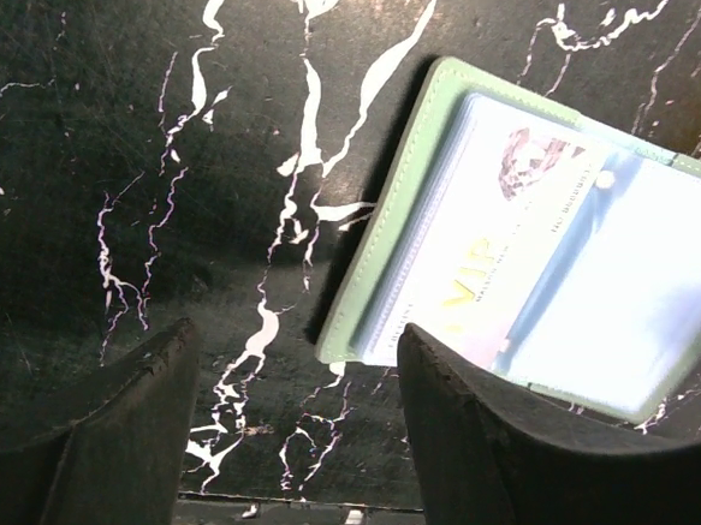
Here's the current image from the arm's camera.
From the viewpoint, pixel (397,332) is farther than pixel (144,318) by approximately 1.3 inches.
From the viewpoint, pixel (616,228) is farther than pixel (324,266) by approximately 1.1 inches.
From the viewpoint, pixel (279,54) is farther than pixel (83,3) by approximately 0.8 inches.
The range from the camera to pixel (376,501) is 9.6 inches.
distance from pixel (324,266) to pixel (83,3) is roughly 3.9 inches
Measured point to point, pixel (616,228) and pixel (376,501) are 6.2 inches apart.
